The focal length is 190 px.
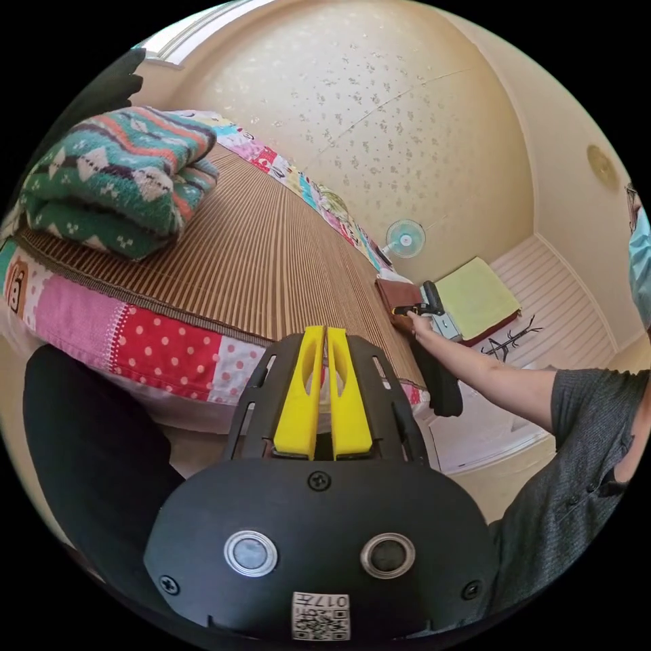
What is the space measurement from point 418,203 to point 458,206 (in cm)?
60.8

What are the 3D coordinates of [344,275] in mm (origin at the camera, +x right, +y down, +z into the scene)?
(60, -222, 732)

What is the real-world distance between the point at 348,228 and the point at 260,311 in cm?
140.2

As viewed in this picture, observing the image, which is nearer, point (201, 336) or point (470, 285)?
point (201, 336)

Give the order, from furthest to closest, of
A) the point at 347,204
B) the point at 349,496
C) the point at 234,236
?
the point at 347,204
the point at 234,236
the point at 349,496

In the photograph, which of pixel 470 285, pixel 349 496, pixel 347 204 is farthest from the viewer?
pixel 470 285

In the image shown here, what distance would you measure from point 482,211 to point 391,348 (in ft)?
8.73

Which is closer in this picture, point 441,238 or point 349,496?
point 349,496

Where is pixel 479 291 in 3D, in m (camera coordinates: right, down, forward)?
(2.189, -0.582, 2.227)

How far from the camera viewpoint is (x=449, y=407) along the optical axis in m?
0.79

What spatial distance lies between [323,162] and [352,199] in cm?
47.9

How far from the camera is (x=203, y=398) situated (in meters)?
0.21

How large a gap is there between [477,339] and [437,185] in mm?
2075

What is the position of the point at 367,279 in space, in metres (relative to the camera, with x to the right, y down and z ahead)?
(0.200, -0.273, 0.966)

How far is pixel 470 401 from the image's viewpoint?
87.32 inches

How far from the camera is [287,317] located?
34.9 centimetres

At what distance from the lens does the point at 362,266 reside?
106.0cm

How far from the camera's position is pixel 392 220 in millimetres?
1892

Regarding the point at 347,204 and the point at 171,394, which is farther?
the point at 347,204

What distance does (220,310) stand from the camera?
0.25m

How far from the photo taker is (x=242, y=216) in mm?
405

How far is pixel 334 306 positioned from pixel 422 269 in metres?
2.56

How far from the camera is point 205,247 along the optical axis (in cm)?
27.6
